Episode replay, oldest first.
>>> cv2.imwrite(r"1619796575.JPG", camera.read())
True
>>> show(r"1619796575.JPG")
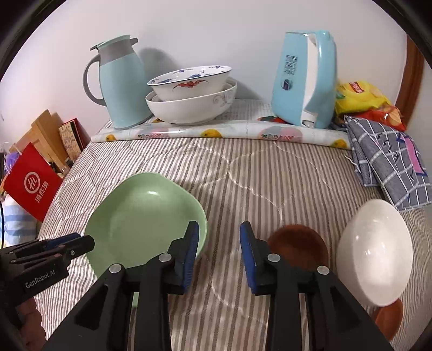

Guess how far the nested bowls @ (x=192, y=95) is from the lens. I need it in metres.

Maybe 0.256 m.

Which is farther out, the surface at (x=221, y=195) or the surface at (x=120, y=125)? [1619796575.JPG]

The surface at (x=120, y=125) is farther.

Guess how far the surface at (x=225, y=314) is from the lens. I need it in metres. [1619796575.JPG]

Close to 0.131 m.

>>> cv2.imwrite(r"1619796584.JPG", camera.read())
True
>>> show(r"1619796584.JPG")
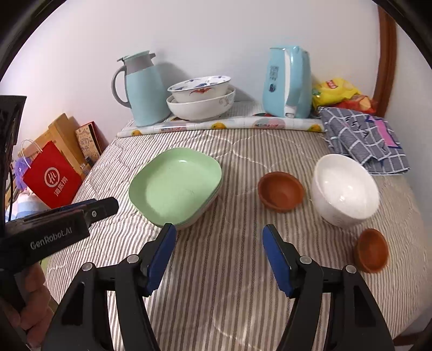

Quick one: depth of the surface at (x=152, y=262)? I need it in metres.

Approximately 0.074 m.

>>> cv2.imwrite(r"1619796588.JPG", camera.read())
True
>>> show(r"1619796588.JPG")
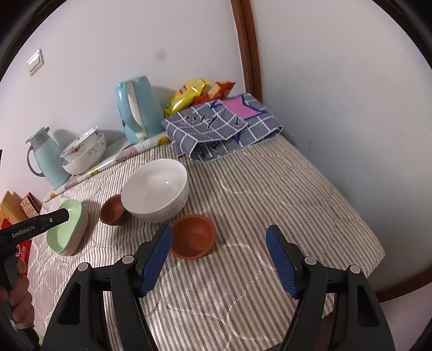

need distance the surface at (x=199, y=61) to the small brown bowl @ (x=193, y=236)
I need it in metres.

About 0.581 m, straight-line.

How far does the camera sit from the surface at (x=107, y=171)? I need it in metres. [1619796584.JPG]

Somewhere near 0.356 m.

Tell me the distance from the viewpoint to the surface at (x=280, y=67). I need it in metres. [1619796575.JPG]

I'd estimate 0.252 m.

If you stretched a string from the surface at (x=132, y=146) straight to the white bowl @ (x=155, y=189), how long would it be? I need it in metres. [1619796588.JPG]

It's about 0.214 m.

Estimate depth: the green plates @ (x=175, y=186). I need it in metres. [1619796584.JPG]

The depth is 0.279 m.

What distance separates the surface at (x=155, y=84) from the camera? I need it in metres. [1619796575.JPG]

The surface at (x=155, y=84) sits about 0.242 m away.

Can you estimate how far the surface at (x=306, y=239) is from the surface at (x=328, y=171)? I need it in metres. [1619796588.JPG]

roughly 0.296 m

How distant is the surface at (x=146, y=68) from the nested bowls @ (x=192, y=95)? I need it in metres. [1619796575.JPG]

0.253 m or so.

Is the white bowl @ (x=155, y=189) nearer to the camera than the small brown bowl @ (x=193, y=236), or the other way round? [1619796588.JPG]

Should be the small brown bowl.

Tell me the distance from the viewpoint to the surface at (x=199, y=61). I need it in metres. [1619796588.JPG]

Approximately 0.484 m.

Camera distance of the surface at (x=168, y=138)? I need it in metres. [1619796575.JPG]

Close to 0.305 m.

